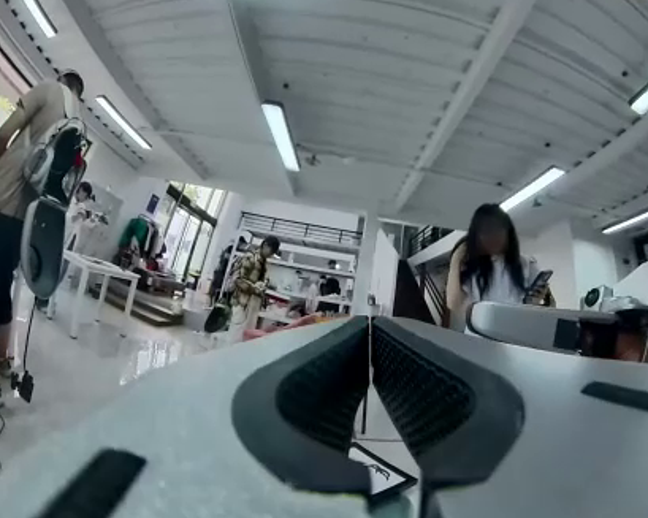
Query: please estimate depth for the surface at column 328, row 16
(Unit: feet) Tell me briefly.
Result: Estimated at 3.9 feet.
Query: Report the depth value at the surface at column 582, row 194. (Unit: feet) Tell me briefly.
Result: Estimated at 7.8 feet.
Query: What is the distance between the surface at column 168, row 331 and the surface at column 420, row 175, measured point to point (feet)? Tell me briefly.
Result: Around 14.3 feet.
Query: Is the surface at column 362, row 297 located more distant from the camera compared to the surface at column 420, row 175? (Y/N)
Result: Y
Query: Relative to the camera, is the surface at column 311, row 125 farther off than the surface at column 496, row 246? (Y/N)
Result: Y
Query: Any idea how far the surface at column 582, row 194 is from the surface at column 311, row 125 (feet)? Answer in a sentence.
Result: It comes to 14.2 feet.
Query: Is the surface at column 168, row 331 more than 30 feet from where the picture was taken? (Y/N)
Result: N
Query: What's the distance between the surface at column 496, row 246 and the surface at column 328, row 16 (feet)? Tell me briefly.
Result: Looks like 6.5 feet.
